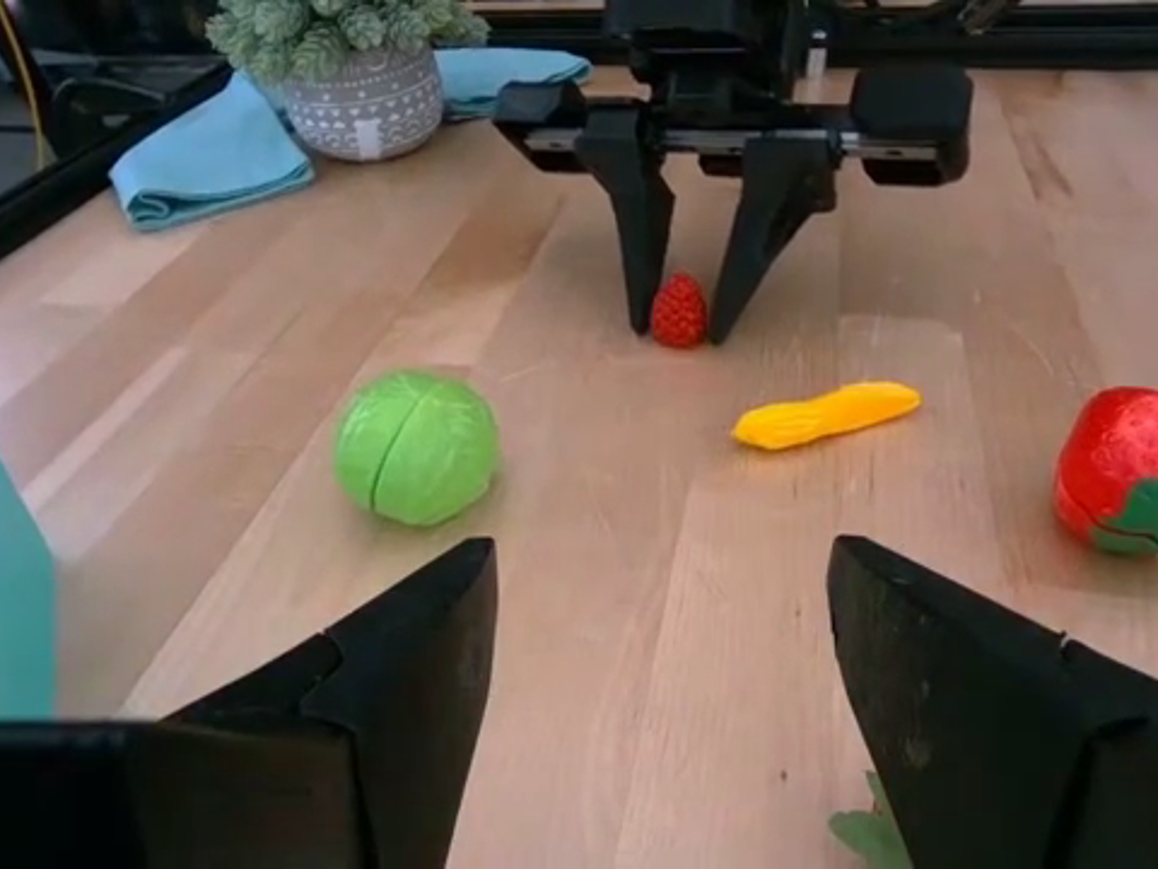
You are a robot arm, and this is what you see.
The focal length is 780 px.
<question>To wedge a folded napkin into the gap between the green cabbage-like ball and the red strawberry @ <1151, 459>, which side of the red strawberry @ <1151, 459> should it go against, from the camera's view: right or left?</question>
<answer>left</answer>
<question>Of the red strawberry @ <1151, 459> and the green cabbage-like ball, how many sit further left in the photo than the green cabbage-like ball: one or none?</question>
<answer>none</answer>
